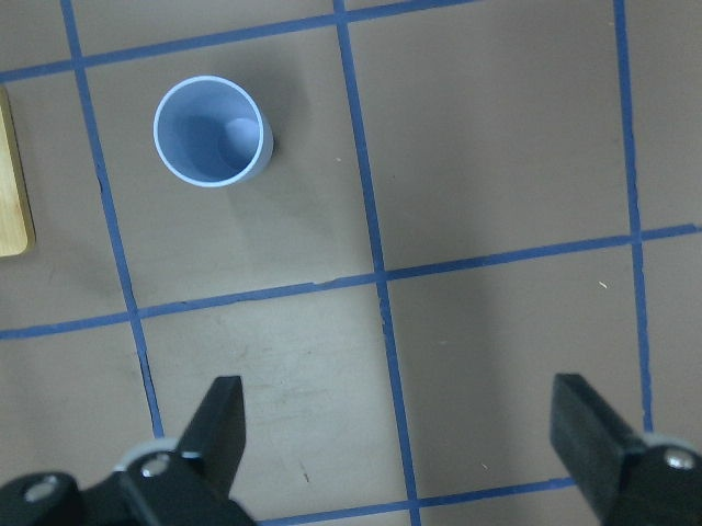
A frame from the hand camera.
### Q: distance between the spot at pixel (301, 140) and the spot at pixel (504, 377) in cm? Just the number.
29.3

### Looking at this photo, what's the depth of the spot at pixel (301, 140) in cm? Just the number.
46.3

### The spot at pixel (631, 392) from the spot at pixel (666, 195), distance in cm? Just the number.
19.0

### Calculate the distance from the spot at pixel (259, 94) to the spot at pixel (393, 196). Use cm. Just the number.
15.0

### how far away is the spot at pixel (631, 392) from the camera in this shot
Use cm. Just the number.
49.3

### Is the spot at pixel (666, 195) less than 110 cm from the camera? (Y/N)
Y

